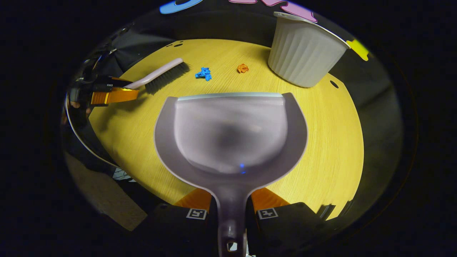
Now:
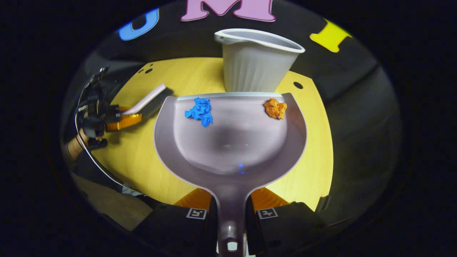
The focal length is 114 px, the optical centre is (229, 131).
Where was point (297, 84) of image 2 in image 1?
[333, 83]
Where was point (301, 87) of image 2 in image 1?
[337, 87]
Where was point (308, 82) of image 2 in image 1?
[341, 84]
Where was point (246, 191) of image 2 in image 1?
on the gripper
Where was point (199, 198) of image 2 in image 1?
on the gripper
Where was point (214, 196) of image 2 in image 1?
on the gripper
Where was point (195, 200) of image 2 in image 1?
on the gripper
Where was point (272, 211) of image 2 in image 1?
on the gripper
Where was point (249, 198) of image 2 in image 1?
on the gripper
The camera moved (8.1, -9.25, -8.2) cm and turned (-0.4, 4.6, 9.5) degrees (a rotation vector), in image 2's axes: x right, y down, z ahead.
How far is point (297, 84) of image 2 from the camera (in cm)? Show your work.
Same point in image 1: (333, 83)
Lens distortion: too large to triangulate
Estimated depth ~ 42.9 cm
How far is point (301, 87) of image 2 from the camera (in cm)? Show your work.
Same point in image 1: (337, 87)
Lens distortion: too large to triangulate
Estimated depth ~ 42.2 cm
